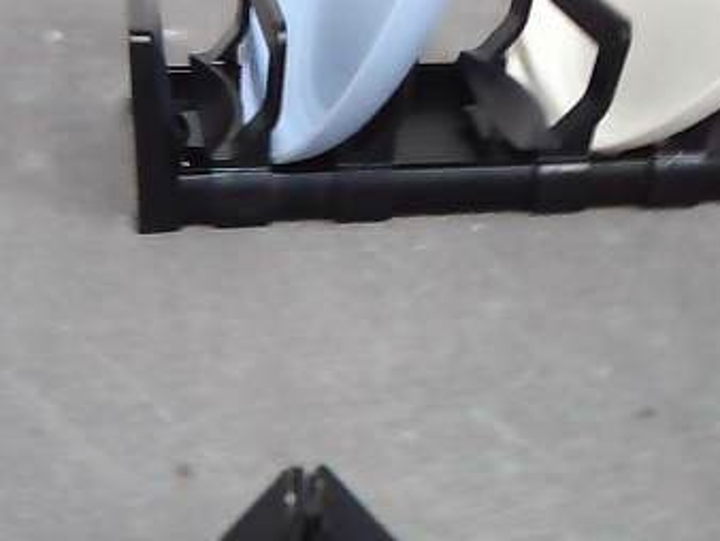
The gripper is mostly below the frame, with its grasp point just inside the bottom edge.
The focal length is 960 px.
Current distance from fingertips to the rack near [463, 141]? about 34.9cm
